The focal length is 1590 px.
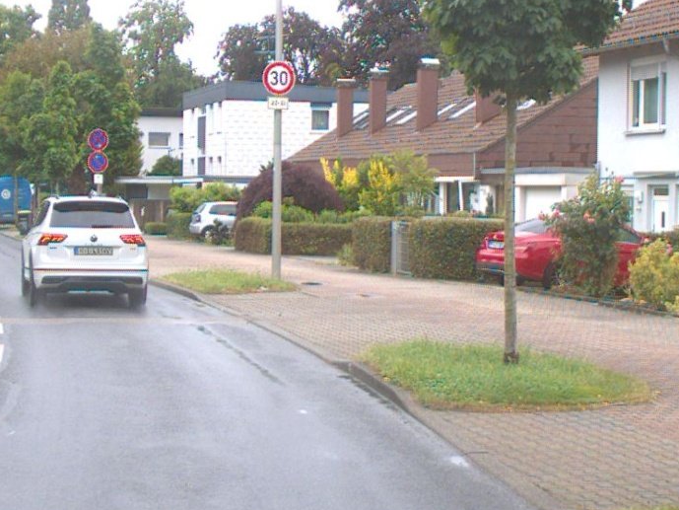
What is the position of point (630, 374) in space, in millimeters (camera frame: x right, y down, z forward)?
(2712, 1058, 15004)

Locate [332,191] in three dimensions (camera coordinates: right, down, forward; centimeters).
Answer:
(-26, -209, 5510)

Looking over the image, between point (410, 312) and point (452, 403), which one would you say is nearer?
point (452, 403)

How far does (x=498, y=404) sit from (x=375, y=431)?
1.48 metres

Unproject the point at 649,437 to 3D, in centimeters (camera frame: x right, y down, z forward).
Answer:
(221, 124, 1146)

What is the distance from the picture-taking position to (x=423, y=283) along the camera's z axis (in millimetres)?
29799

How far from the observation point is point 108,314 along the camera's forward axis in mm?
22964

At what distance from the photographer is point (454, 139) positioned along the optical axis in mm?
49955

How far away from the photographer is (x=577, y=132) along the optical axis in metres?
46.7

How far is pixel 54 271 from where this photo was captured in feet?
77.0

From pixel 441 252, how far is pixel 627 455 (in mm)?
21115

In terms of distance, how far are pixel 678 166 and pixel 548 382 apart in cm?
2190

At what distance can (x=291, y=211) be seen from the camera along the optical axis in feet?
167

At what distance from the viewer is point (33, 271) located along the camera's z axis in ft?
76.6

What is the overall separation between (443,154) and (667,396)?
35045 mm

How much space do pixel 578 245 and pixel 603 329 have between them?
26.2 feet

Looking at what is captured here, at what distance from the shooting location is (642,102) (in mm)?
36301

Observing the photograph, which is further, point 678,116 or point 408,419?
point 678,116

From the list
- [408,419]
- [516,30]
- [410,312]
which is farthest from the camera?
[410,312]

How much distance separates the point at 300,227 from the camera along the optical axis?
46821 millimetres

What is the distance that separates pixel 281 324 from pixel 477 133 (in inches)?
1116

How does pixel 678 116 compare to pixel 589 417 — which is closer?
pixel 589 417

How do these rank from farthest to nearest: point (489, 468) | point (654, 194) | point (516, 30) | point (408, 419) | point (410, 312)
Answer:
1. point (654, 194)
2. point (410, 312)
3. point (516, 30)
4. point (408, 419)
5. point (489, 468)
